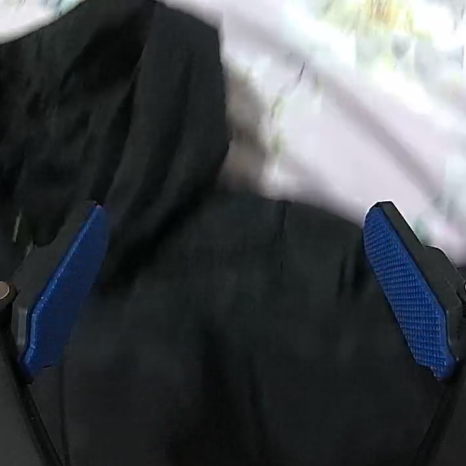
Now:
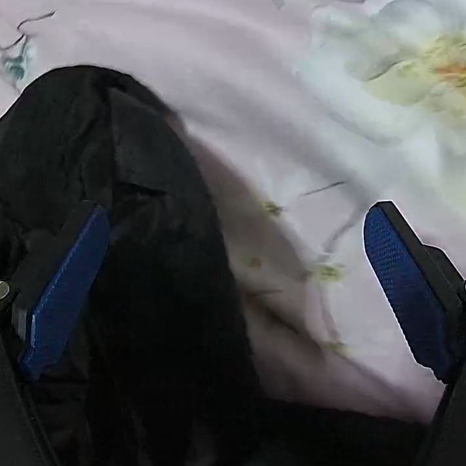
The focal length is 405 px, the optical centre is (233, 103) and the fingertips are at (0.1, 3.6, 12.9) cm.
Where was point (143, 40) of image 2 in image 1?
out of view
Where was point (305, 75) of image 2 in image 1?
[279, 11]
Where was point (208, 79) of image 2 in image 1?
[215, 8]
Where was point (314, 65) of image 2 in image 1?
[288, 7]
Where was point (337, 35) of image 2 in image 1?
out of view
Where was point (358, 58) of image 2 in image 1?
[315, 5]
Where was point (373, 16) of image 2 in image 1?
out of view
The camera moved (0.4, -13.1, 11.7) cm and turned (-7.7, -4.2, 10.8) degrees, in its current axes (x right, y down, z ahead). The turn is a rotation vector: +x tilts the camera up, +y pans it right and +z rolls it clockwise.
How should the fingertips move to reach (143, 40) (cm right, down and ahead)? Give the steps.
In image 1: out of view, so can't triangulate
Estimated depth ≈ 33.2 cm
Right of the camera ≈ -7.6 cm
Down from the camera ≈ -5.3 cm
From the fingertips = (right, down, depth) - fingertips = (-7.6, -5.3, 33.2) - (0.1, 3.6, 12.9) = (-7.7, -8.9, 20.3) cm
Would closing now pinch that exact spot? no
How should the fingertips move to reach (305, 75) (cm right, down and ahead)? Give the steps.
In image 1: (279, 11)
Lens distortion: small
With the camera's turn undone = (279, 11) rotated by (7.7, 4.2, -10.8) degrees = (287, -60)
Disparity in y = -60 - 75 = -135 px
Pixels from centre = -60 - 103 = -163 px
Depth = (focal length * move down - pixels from centre * move ahead) / disparity = (405 * (-13.1) - (-163) * 11.7) / (-135) = (-5305.5 - (-1907.1)) / (-135) = -3398.4 / (-135) = 25.2 cm
Right of the camera = (x - centre x) * depth / focal length = (305 - 233) * 25.2 / 405 = 4.5 cm
Down from the camera = (y - centre y) * depth / focal length = (75 - 103) * 25.2 / 405 = -1.7 cm
From the fingertips = (right, down, depth) - fingertips = (4.5, -1.7, 25.2) - (0.1, 3.6, 12.9) = (4.4, -5.3, 12.3) cm
Would closing now pinch that exact spot? no
